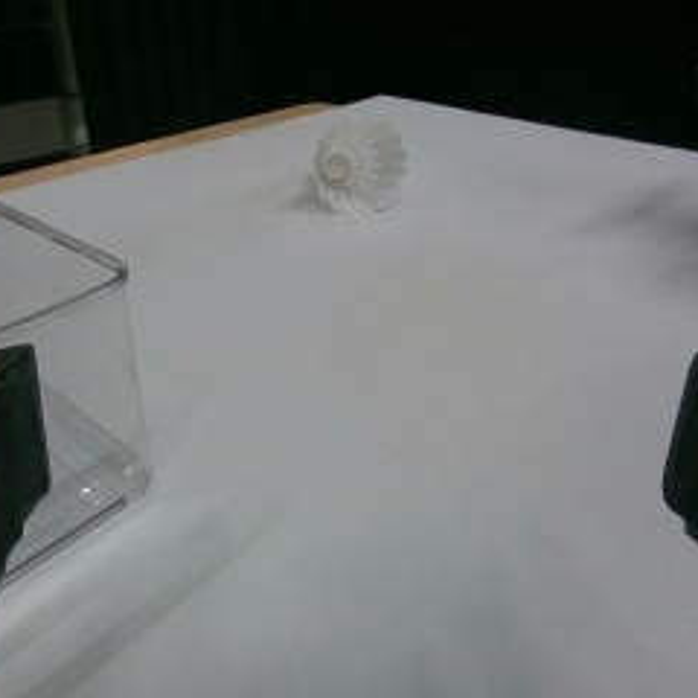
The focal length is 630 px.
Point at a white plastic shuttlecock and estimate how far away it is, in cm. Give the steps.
Location: (359, 155)
Endpoints: (360, 120), (360, 213)
Span in the image = 213 - 120 = 93 px
True span ~ 6.1 cm
Depth = focal length * true span / span in the image = 630 * 6.1 / 93 = 41.3 cm
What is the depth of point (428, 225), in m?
0.410
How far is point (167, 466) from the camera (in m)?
0.220
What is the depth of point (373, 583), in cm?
18.2
